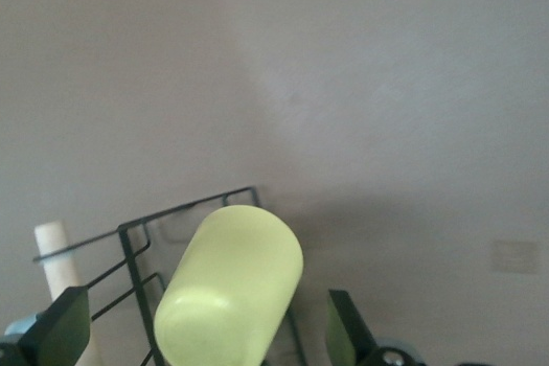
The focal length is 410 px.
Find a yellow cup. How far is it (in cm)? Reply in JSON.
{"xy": [227, 298], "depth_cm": 15.9}
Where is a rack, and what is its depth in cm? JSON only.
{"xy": [132, 253], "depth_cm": 36.6}
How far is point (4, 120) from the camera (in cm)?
41.0
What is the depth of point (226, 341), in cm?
15.9
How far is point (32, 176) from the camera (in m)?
0.401
